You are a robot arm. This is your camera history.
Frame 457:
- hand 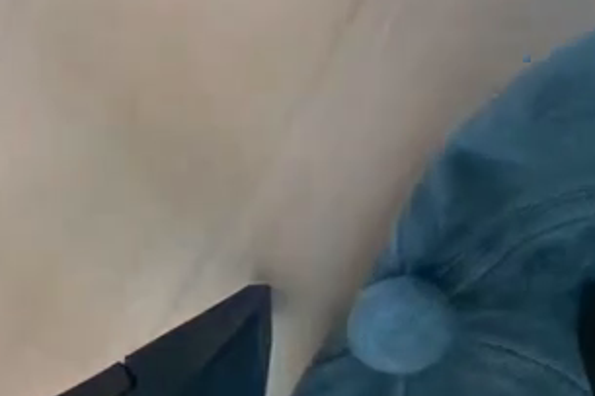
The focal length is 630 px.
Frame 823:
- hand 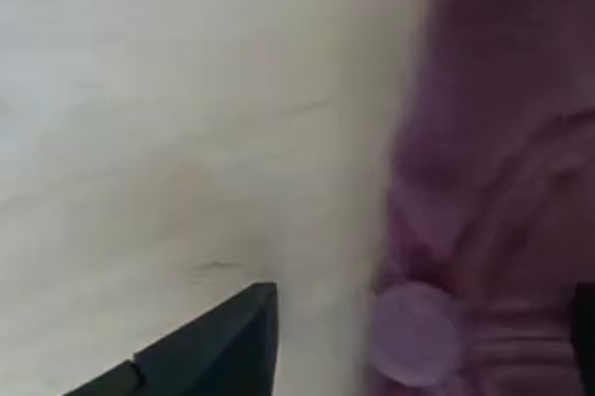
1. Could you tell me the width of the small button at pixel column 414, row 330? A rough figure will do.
15 millimeters.
